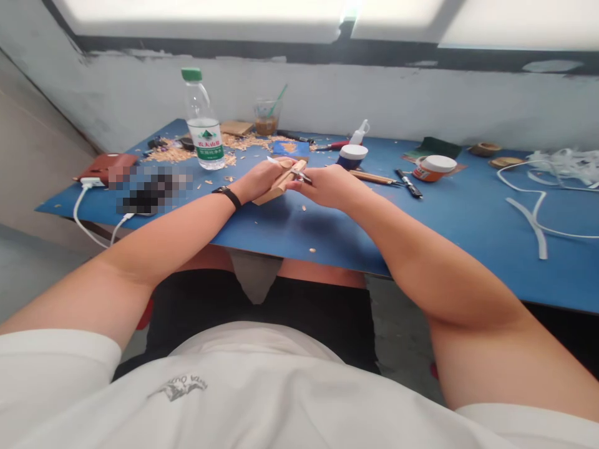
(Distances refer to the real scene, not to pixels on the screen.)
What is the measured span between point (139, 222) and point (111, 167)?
0.877ft

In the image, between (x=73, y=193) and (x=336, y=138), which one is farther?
(x=336, y=138)

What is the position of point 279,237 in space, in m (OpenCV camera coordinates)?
(-0.037, 0.030, 0.343)

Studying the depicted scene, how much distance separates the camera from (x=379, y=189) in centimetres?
50.3

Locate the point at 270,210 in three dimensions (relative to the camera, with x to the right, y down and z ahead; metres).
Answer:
(-0.059, -0.036, 0.385)

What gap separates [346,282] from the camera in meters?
0.422

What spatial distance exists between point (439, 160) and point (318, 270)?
437 millimetres

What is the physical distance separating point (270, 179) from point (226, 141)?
0.389 meters

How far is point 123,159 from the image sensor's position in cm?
41.2

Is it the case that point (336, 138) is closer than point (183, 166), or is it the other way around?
point (183, 166)

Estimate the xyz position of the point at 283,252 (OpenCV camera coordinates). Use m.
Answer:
(-0.028, 0.063, 0.325)

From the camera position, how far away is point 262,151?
21.71 inches

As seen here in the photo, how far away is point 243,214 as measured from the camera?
0.368 metres

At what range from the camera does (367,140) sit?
0.678 m

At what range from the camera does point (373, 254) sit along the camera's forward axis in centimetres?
34.5

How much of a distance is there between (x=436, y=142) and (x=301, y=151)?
380mm

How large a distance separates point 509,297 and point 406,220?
0.149 meters

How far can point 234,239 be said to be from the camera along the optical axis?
32.4cm

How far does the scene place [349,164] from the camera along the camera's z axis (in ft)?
1.710

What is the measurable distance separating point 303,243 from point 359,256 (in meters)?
0.094
